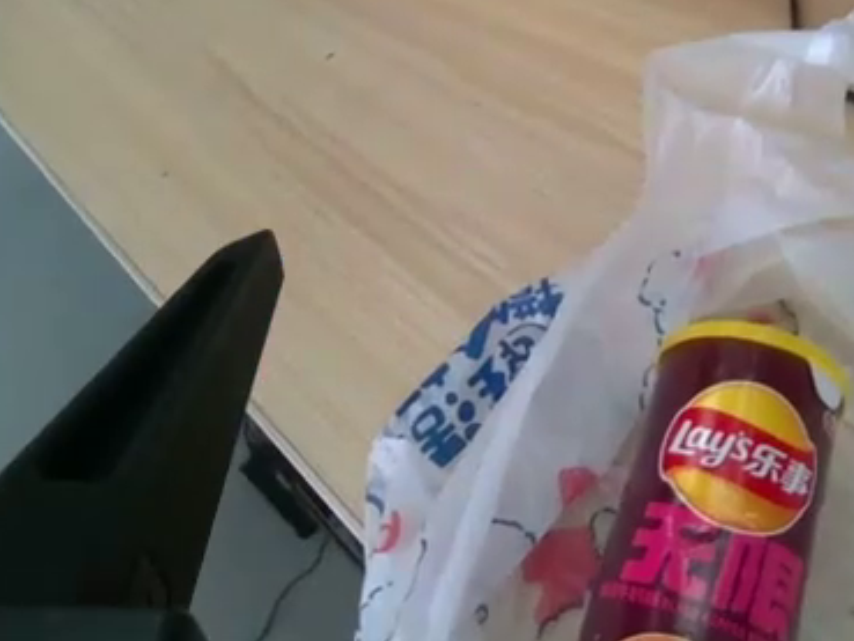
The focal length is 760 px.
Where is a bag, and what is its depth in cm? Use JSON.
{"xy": [764, 202], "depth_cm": 31.0}
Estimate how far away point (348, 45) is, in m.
0.52
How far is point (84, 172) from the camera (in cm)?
49.0
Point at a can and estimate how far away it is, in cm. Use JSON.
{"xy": [697, 586], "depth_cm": 21.2}
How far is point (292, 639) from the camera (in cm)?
113.1
